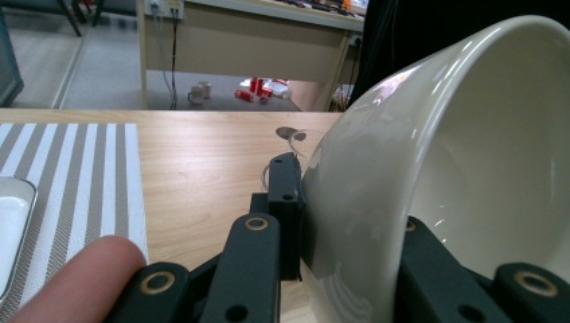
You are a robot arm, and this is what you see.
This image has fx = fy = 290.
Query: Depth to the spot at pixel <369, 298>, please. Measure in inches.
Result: About 2.3 inches
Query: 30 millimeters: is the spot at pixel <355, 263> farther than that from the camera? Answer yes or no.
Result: Yes
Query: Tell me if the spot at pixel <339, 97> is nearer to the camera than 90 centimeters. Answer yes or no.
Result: No
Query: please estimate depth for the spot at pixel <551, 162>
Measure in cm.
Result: About 10.7 centimeters
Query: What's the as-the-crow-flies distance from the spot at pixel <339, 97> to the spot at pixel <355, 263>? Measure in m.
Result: About 2.155 meters
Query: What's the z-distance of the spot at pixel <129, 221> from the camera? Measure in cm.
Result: About 27.7 centimeters
